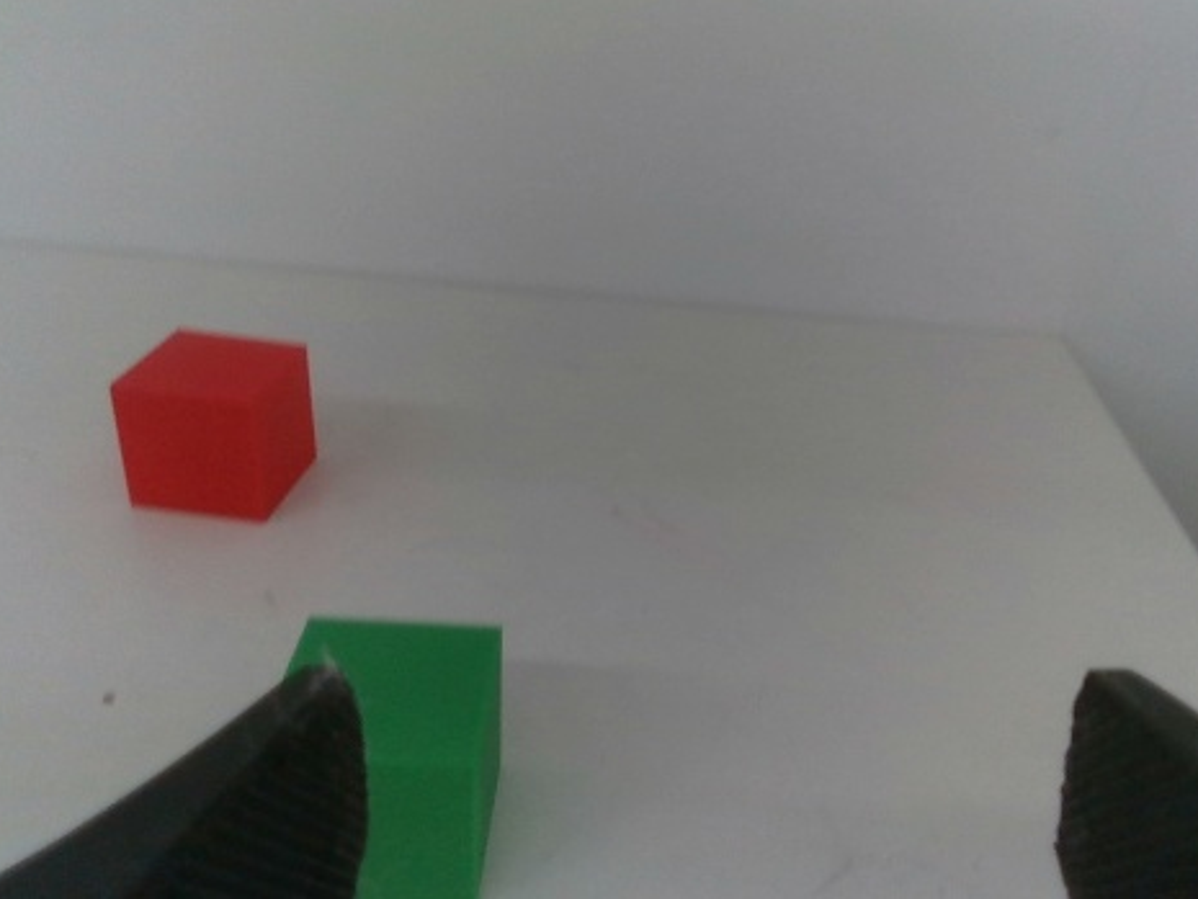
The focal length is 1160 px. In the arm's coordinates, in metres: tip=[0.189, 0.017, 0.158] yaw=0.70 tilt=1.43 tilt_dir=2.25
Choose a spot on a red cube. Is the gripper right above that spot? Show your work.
Red cube: pixel (209, 400)
Spot straight below the gripper: below the image
Offset right in the image ≈ -0.151 m
Offset up in the image ≈ 0.274 m
Image right, in the arm's axes = (cos(yaw), sin(yaw)) = (cos(0.70), sin(0.70)) = (0.765, 0.644)
Image up, in the arm's axes = (-sin(yaw), cos(yaw)) = (-0.644, 0.765)
Move = offset right · image right + offset up · image up = -0.151 · (0.765, 0.644) + 0.274 · (-0.644, 0.765) = (-0.292, 0.112) m
Goal = tip + move = (0.189, 0.017) + (-0.292, 0.112) = (-0.103, 0.129) m
Distance to move = √((-0.292)² + 0.112²) = 0.313 m
Lined up (within 0.02 m)? 0.313 ≥ 0.02, so no
